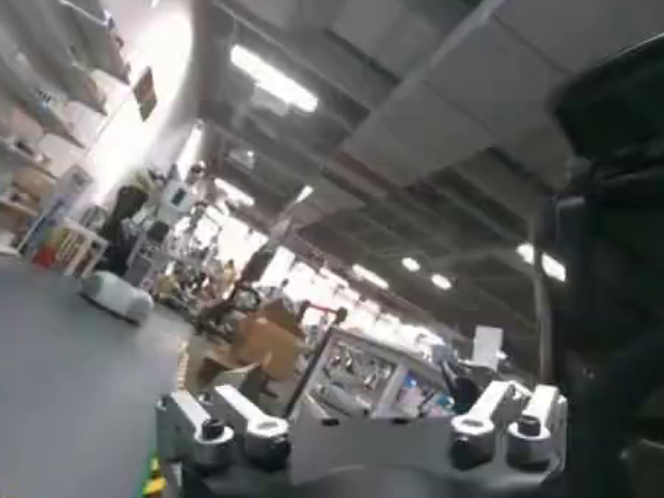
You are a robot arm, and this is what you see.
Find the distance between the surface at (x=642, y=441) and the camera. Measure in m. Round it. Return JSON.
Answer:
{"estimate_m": 0.60}
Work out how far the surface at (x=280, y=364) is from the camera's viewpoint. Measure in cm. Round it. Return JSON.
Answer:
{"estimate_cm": 384}
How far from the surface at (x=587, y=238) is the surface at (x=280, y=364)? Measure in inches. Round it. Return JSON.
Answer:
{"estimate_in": 134}
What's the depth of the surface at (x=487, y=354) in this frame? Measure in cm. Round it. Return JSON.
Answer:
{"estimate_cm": 223}
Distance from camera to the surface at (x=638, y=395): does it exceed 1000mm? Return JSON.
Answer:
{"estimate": false}
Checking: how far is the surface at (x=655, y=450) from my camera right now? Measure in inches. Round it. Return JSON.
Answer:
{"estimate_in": 24}
